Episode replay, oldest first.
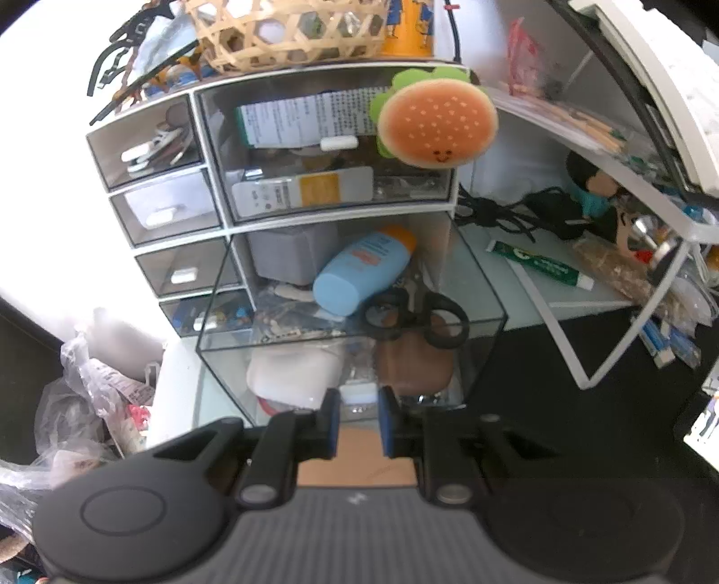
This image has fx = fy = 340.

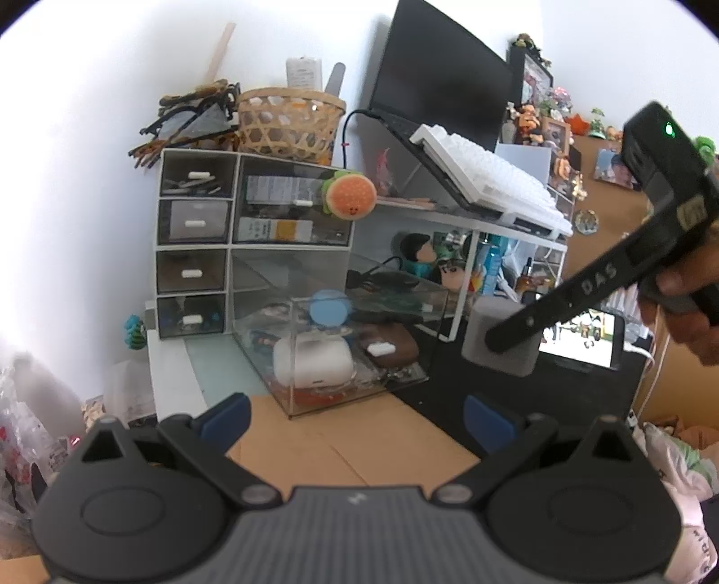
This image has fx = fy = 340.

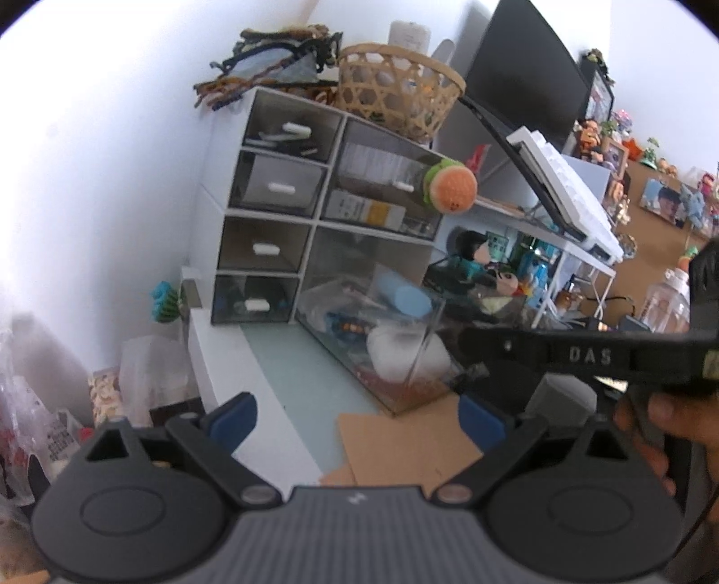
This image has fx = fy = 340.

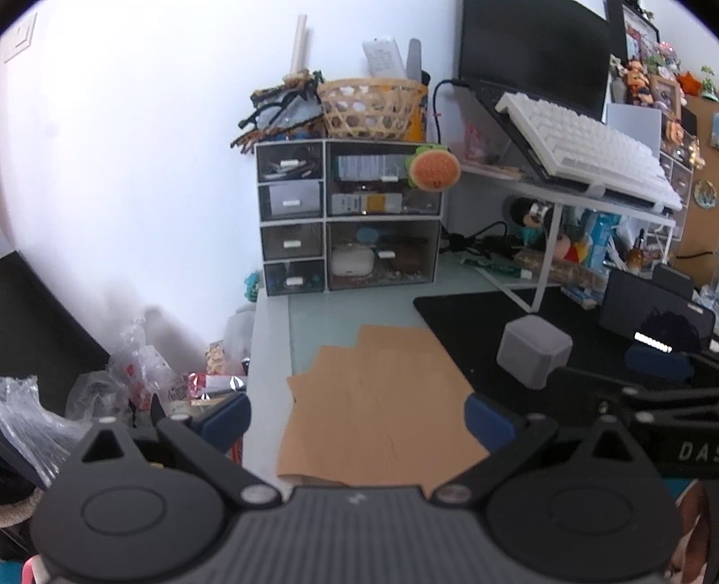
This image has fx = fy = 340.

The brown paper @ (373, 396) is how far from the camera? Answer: 25.4 centimetres.
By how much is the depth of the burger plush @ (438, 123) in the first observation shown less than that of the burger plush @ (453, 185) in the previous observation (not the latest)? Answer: 14.6 centimetres.
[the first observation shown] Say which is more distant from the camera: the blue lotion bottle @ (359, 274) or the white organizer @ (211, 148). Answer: The blue lotion bottle.
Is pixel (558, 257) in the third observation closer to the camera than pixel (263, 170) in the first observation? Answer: No.
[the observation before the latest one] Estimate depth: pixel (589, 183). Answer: 58.3 centimetres.
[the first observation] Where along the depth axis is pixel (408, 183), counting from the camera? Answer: 18.8 centimetres.
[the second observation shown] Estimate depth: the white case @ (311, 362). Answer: 22.7 centimetres.
